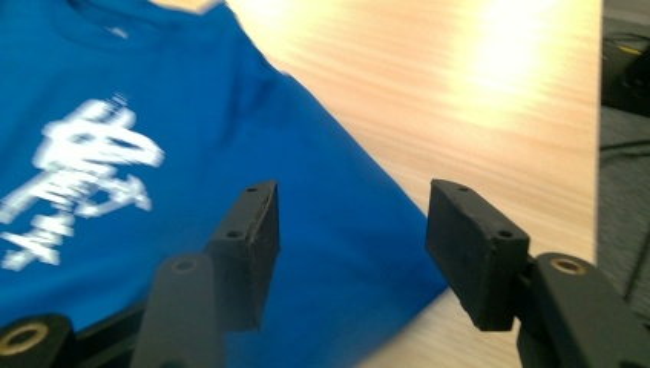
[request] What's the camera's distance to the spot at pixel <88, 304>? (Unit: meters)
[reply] 0.129 m.
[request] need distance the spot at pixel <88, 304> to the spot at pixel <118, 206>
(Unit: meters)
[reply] 0.042 m.
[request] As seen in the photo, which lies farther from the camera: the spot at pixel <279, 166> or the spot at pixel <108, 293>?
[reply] The spot at pixel <279, 166>.
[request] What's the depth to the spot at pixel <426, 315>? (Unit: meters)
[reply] 0.127 m.
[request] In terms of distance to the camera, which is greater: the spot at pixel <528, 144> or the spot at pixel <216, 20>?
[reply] The spot at pixel <216, 20>.
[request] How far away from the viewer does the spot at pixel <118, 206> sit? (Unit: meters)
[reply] 0.150 m.
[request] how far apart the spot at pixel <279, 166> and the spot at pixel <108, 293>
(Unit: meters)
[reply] 0.088 m.
